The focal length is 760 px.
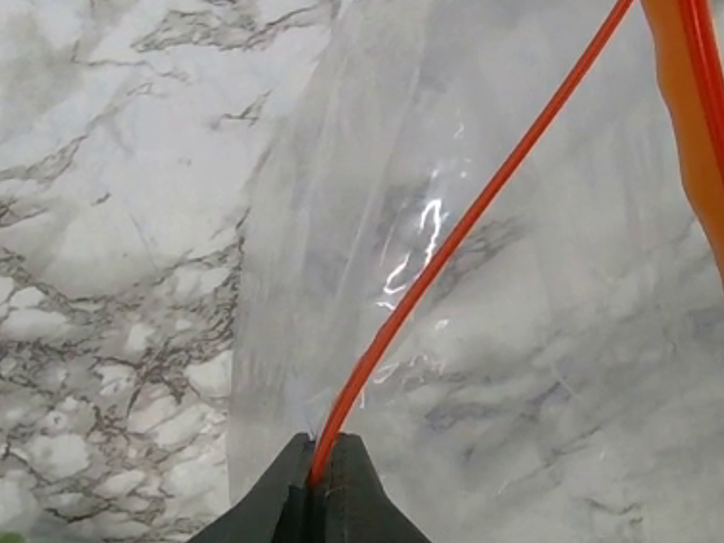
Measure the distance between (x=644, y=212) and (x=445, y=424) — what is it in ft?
0.46

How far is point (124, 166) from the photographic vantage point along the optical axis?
0.39 meters

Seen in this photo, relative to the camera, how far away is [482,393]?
0.36 m

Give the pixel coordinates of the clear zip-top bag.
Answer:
[545,270]

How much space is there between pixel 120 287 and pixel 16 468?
0.10 meters

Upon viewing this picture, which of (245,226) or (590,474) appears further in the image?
(245,226)

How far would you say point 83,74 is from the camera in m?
0.39

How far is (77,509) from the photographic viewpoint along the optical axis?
0.36 metres

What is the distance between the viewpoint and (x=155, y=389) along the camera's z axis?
0.37 m

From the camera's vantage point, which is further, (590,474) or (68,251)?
(68,251)

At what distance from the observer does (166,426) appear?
0.36 meters

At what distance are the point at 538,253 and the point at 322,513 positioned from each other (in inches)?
11.27

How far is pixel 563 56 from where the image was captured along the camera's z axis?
0.38 metres

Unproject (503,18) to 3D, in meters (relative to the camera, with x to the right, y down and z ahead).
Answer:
(0.069, -0.122, 0.383)

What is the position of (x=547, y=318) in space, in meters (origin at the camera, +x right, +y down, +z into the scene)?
(0.089, 0.023, 0.363)

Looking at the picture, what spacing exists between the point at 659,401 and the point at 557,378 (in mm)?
49

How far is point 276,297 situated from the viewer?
0.37m
